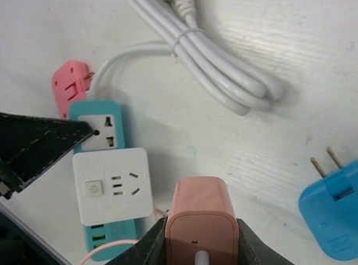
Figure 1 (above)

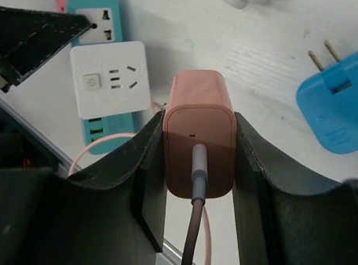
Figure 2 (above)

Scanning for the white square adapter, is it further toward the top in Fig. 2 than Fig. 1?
yes
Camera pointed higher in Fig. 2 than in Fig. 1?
no
